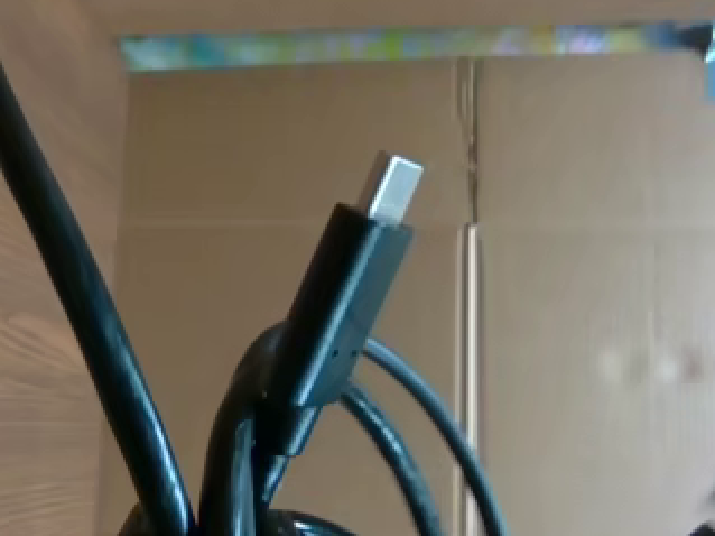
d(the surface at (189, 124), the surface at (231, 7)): 16.9cm
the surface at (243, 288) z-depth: 88.6cm
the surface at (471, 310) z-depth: 87.0cm
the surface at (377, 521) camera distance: 82.6cm
